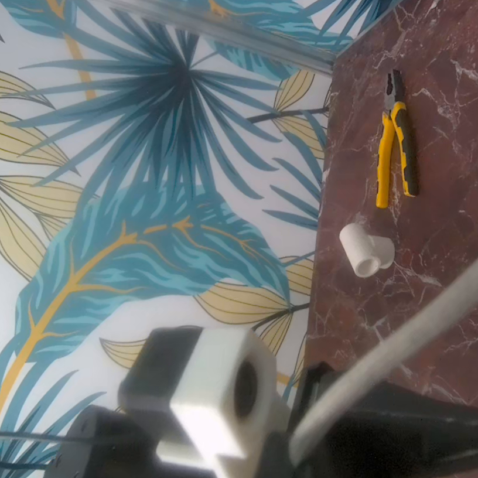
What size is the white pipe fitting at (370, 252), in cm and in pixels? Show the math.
True size ≈ 6.0 cm
Opposite edges: (357, 223), (378, 268)
Size in pixels = √((378 - 357)² + (268 - 223)²) = 50 px
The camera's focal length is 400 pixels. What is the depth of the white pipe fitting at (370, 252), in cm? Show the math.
Distance = focal length × true size / size in pixels = 400 × 6.0 / 50 = 48.0 cm
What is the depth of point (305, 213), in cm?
78.4
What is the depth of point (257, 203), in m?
0.74
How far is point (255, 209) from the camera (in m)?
0.74
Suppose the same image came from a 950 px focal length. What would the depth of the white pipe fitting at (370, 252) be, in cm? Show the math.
Distance = focal length × true size / size in pixels = 950 × 6.0 / 50 = 114.0 cm
